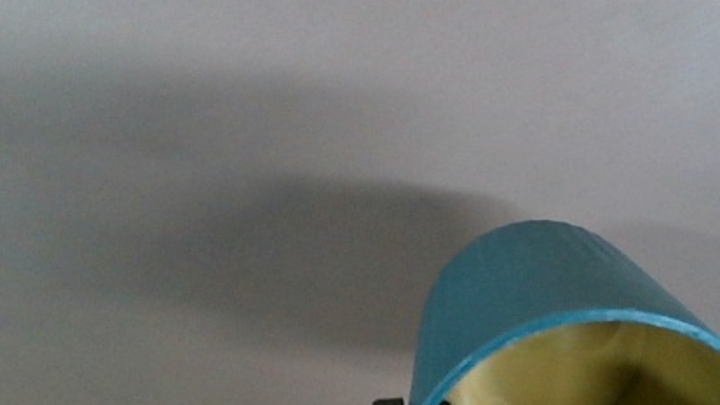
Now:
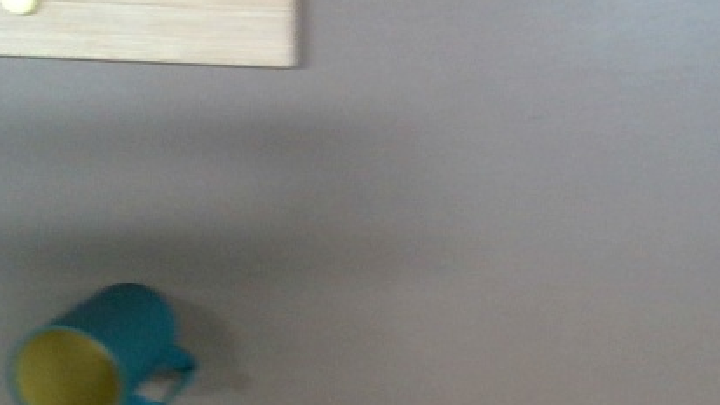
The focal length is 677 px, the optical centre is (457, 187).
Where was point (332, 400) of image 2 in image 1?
out of view
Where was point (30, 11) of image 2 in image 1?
out of view
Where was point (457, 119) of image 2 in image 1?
out of view
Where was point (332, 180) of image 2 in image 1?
[625, 180]
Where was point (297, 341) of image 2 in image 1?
out of view
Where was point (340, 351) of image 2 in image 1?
out of view
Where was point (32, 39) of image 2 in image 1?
out of view
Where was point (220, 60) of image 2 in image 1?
out of view
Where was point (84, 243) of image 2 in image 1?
[177, 224]
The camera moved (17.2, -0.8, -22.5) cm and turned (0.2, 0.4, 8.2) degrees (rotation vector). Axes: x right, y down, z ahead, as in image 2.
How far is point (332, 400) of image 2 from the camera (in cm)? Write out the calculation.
Same point in image 1: out of view, so can't triangulate
Estimated depth ≈ 57.2 cm
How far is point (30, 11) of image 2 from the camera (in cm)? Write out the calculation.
Same point in image 1: out of view, so can't triangulate
Estimated depth ≈ 48.9 cm
